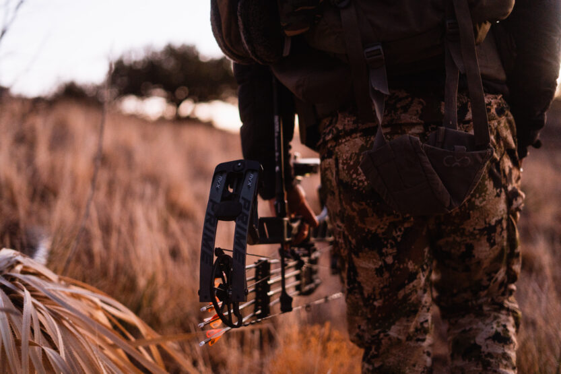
Query: What's the real length of the hip pouch @ column 425, row 171, longest dimension?
(1) 23 centimetres (2) 14 centimetres
Result: (1)
Query: Tell me the distance between the camera and the webbing strap @ column 450, row 71.
(1) 44 centimetres (2) 83 centimetres (3) 12 centimetres (4) 23 centimetres
Result: (2)
Query: distance between the webbing strap @ column 450, row 71 and the hip pouch @ column 425, row 171?
(1) 20 centimetres (2) 71 centimetres (3) 38 centimetres (4) 11 centimetres
Result: (1)
Query: If I'm looking through this camera, how far away is the hip pouch @ column 425, row 171?
(1) 157 centimetres (2) 42 centimetres (3) 81 centimetres
Result: (3)
Query: 1 centimetre: is the webbing strap @ column 450, row 71 wider than that?
(1) Yes (2) No
Result: (1)
